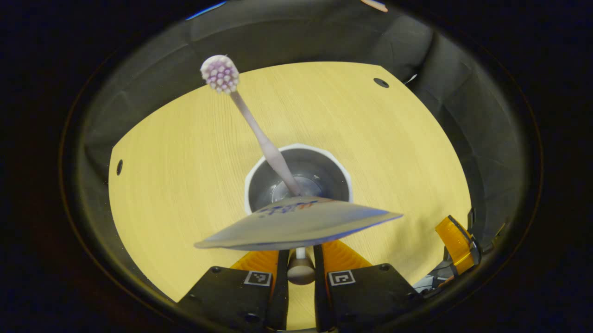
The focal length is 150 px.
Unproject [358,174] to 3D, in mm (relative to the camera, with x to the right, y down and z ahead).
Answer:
(124, 14, 275)

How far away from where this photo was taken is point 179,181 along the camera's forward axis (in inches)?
9.96

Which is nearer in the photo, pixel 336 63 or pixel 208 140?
pixel 208 140

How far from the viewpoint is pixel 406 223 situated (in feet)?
0.78

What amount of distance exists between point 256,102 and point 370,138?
0.29 meters

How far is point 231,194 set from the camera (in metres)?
0.25

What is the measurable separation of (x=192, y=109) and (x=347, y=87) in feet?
1.52

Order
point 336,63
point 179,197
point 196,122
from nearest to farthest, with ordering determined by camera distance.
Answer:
1. point 179,197
2. point 196,122
3. point 336,63

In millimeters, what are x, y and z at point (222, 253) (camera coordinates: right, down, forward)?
(-140, 183, 206)

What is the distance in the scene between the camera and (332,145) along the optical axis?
290 millimetres

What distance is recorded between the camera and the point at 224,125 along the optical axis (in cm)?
29.8

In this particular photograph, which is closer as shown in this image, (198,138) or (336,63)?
(198,138)

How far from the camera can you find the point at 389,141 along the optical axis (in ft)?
0.98

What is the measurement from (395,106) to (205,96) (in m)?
0.59

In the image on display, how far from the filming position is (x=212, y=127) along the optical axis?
0.975 ft

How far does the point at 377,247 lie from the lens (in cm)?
22.2

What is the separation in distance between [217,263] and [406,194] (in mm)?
432

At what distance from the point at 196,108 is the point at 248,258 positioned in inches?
17.35

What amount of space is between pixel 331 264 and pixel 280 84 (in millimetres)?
442

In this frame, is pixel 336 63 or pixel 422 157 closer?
pixel 422 157

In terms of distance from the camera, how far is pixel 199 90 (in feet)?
1.13

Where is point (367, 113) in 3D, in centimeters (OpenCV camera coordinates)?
(18.3, -16.1, 32.4)

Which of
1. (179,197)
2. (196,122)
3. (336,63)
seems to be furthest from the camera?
(336,63)
